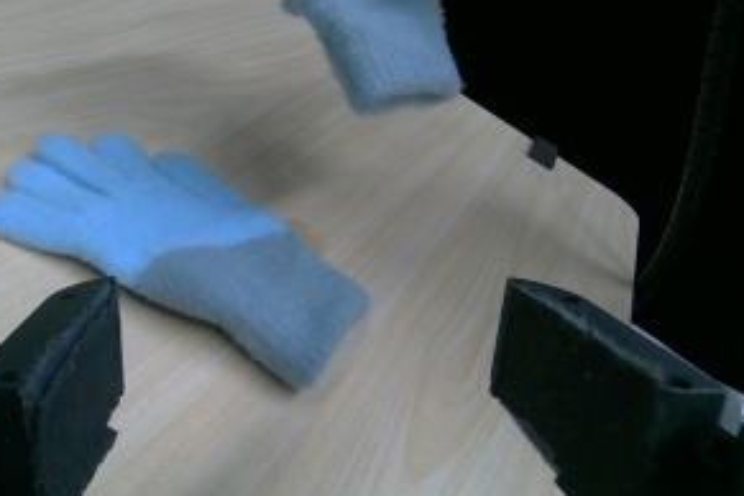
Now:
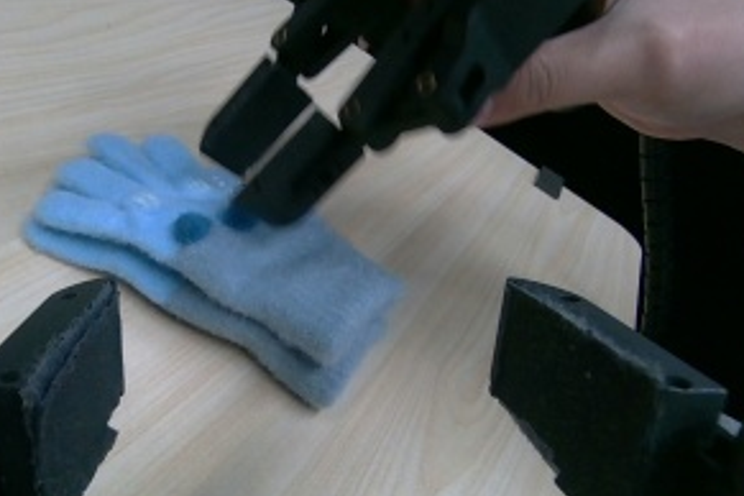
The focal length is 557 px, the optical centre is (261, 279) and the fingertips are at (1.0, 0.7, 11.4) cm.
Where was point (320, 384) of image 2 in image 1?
[300, 364]
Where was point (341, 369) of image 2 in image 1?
[322, 347]
